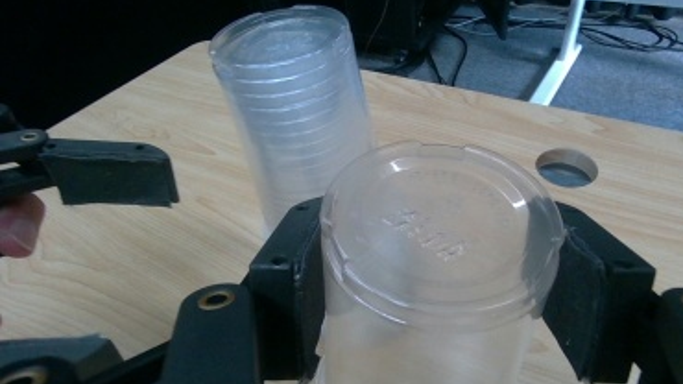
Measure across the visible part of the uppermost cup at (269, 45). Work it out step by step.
True size ≈ 4.7 cm
Edge pixels: (212, 56), (350, 31)
Apparent size = sqrt((350 - 212)^2 + (56 - 31)^2) = 140 px
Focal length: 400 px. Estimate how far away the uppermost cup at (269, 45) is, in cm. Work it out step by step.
Distance = focal length * true size / apparent size = 400 * 4.7 / 140 = 13.4 cm
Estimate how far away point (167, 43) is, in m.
1.262
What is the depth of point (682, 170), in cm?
32.6
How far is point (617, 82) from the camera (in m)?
1.476
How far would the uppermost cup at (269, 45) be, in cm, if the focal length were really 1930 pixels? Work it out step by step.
Distance = focal length * true size / apparent size = 1930 * 4.7 / 140 = 64.8 cm
